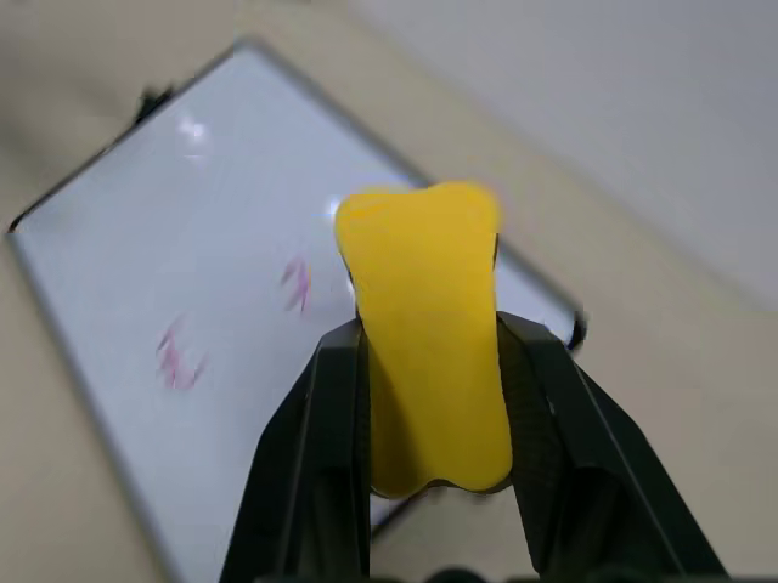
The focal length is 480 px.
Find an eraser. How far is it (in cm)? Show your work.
Position in the image: (423, 328)
Endpoints: (415, 191), (436, 484)
Size in the image = √((436 − 415)² + (484 − 191)²) = 294 px
Physical size ≈ 5.8 cm
Distance from the camera = focal length × physical size / size in the image = 480 × 5.8 / 294 = 9.5 cm
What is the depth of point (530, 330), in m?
0.087
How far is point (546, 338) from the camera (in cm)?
8.2
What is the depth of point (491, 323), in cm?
9.3
